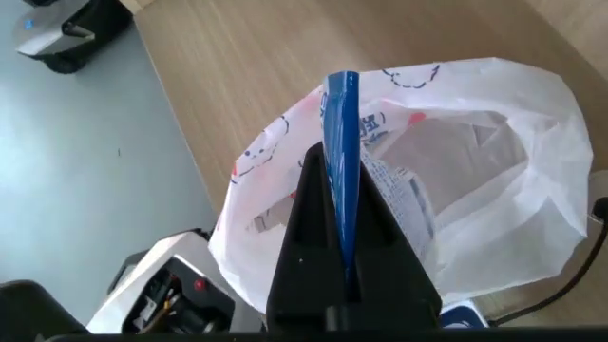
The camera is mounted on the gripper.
- Camera distance of the surface at column 160, row 287 (centimeters)? Return JSON.
- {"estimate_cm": 98.6}
- Checking: how far is the surface at column 221, row 285 from my camera right now (centimeters)? Return JSON.
- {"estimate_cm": 94.8}
- Determine whether the surface at column 131, row 304 or the surface at column 247, row 138 is closer to the camera. Return JSON.
- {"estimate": "surface at column 247, row 138"}
- Give me the depth of the surface at column 140, row 293. Give it in centimeters. Return JSON.
- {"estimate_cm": 96.5}
